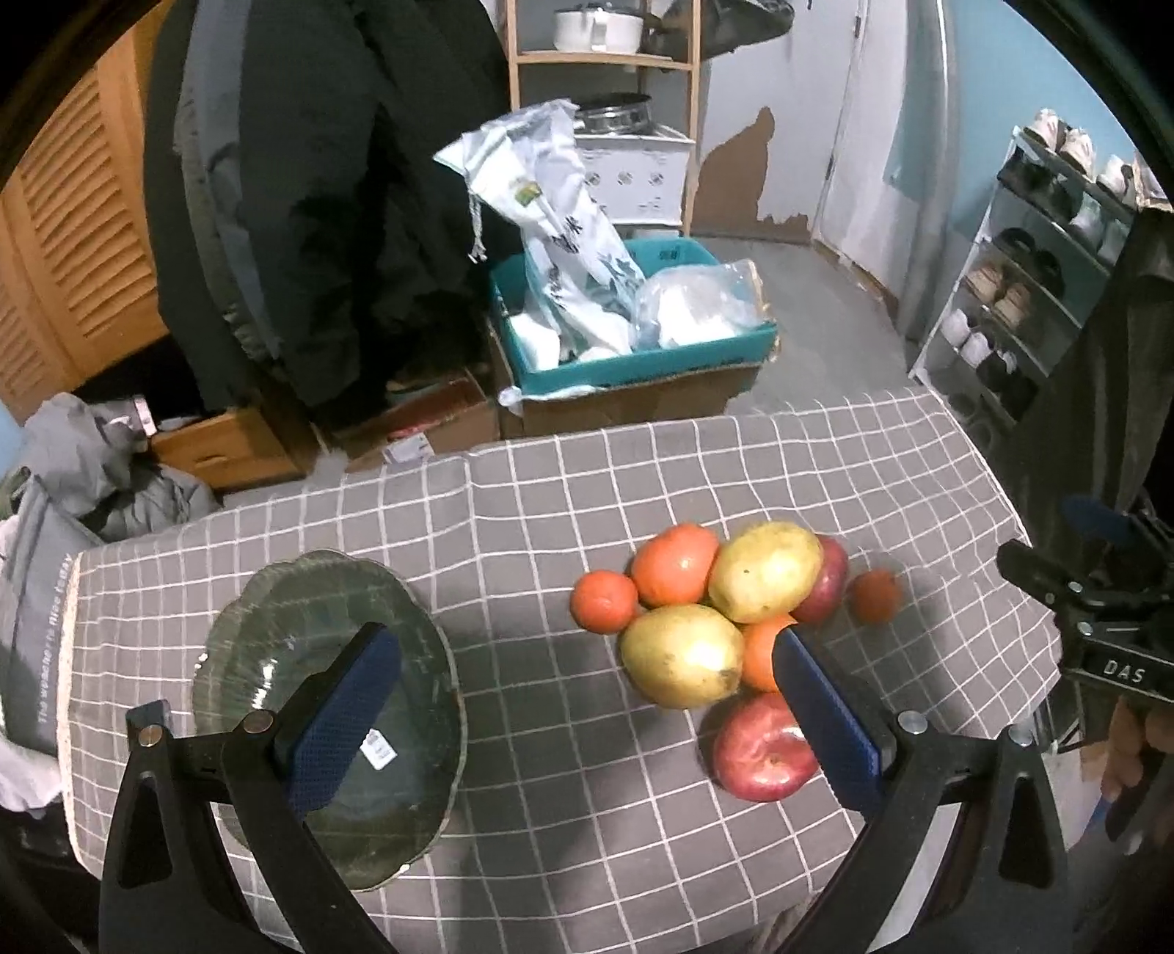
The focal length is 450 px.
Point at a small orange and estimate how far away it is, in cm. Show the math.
Position in the image: (605, 601)
Edges: (570, 602), (637, 602)
Apparent span = 637 - 570 = 67 px
True span ≈ 4.5 cm
Depth = focal length × true span / apparent span = 450 × 4.5 / 67 = 30.2 cm
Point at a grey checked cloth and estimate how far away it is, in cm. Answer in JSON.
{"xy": [588, 836], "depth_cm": 22.1}
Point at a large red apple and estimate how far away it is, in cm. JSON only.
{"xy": [764, 759], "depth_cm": 21.4}
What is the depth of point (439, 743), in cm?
24.7
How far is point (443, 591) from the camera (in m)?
0.316
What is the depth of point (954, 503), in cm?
36.5
